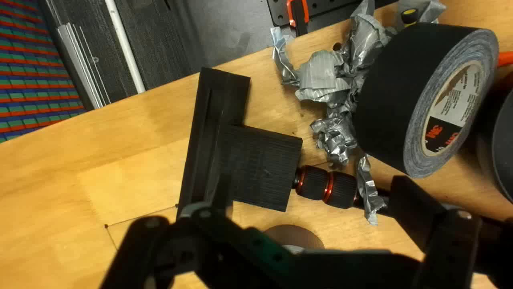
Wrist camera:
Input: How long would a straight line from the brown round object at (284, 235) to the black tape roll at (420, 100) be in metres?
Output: 0.210 m
